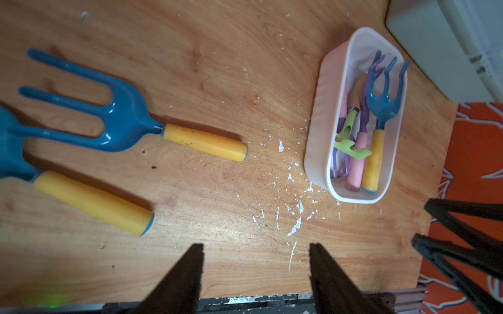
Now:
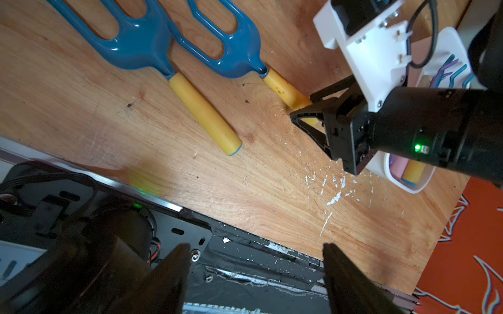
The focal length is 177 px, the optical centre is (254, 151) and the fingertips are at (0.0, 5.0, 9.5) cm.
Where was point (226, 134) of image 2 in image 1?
[125, 215]
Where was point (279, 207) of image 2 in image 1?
[230, 259]
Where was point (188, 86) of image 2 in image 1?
[62, 179]
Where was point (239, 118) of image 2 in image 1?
[149, 187]
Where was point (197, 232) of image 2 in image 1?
out of view
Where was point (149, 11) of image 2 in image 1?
out of view
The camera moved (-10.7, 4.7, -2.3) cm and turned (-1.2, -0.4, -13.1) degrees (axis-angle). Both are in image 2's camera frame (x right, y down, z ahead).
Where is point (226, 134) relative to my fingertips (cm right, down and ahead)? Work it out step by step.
Same point in image 1: (125, 215)
Lens distortion: small
Without the rotation = (125, 215) rotated by (1.2, 0.4, 13.1) degrees = (117, 180)
Shift in x = 117 − 226 = -109 px
Pixels from centre = 117 − 254 = -137 px
Depth = (focal length × move right − pixels from centre × move ahead) / shift = (177 × (-10.7) − (-137) × (-2.3)) / (-109) = (-1893.9 − 315.1) / (-109) = -2209 / (-109) = 20.3 cm
Right of the camera = (x − centre x) × depth / focal length = (226 − 254) × 20.3 / 177 = -3.2 cm
Down from the camera = (y − centre y) × depth / focal length = (134 − 151) × 20.3 / 177 = -1.9 cm
Offset = (right, down, depth) − fingertips = (-3.2, -1.9, 20.3) − (0.0, 5.0, 9.5) = (-3.2, -6.9, 10.8) cm
Between the fingers? no
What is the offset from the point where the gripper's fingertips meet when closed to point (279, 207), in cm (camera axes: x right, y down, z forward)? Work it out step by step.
Same point in image 1: (230, 259)
Lens distortion: small
Without the rotation = (230, 259) rotated by (1.2, 0.4, 13.1) degrees = (208, 246)
Shift in x = 208 − 279 = -71 px
Pixels from centre = 208 − 254 = -46 px
Depth = (focal length × move right − pixels from centre × move ahead) / shift = (177 × (-10.7) − (-46) × (-2.3)) / (-71) = (-1893.9 − 105.8) / (-71) = -1999.7 / (-71) = 28.2 cm
Right of the camera ≈ 4.1 cm
Down from the camera ≈ 8.3 cm
Offset = (right, down, depth) − fingertips = (4.1, 8.3, 28.2) − (0.0, 5.0, 9.5) = (4.1, 3.3, 18.7) cm
Between the fingers? no
